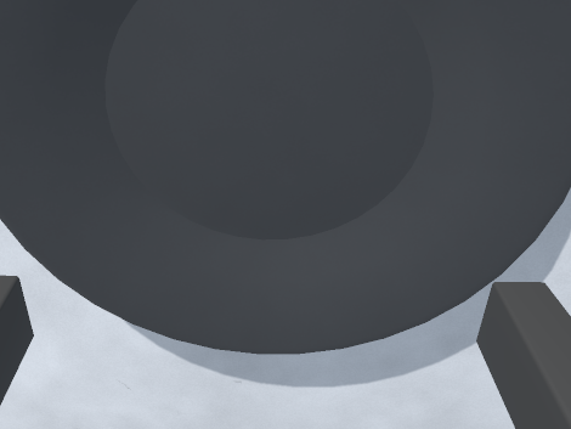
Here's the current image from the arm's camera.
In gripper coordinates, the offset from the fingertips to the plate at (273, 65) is 0.5 cm to the right, 1.9 cm up and 8.0 cm forward.
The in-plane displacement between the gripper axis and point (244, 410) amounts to 0.7 cm to the left and 15.5 cm down.
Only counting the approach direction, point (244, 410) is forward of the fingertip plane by 9.0 cm.
